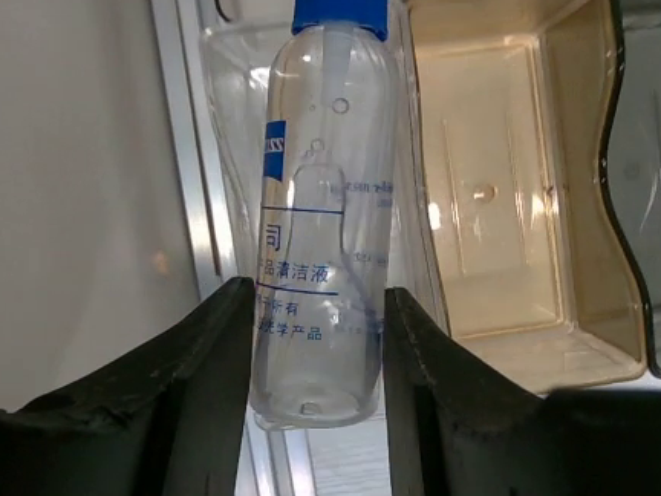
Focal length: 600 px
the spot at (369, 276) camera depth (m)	0.134
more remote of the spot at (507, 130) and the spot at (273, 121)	spot at (507, 130)
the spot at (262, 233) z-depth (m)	0.139
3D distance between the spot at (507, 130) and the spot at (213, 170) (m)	0.143
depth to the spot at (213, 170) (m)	0.283
